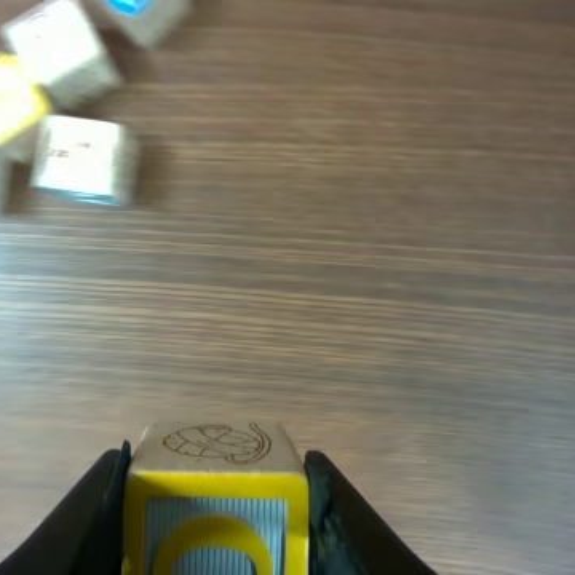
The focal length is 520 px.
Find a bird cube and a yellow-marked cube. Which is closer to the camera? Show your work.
Bird cube: pixel (216, 502), depth ≈ 8.0 cm
Yellow-marked cube: pixel (0, 104), depth ≈ 21.6 cm
Comparison: 8.0 < 21.6
Closer to the camera: bird cube
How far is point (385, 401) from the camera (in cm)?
23.0
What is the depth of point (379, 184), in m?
0.233
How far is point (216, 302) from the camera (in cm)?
23.7
